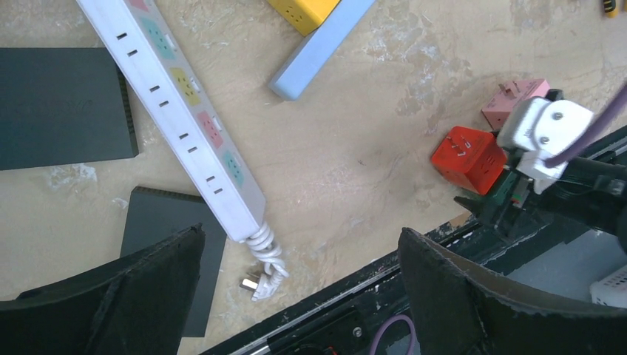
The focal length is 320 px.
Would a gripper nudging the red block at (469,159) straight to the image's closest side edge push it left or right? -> Right
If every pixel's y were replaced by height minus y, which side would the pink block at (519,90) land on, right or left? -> Right
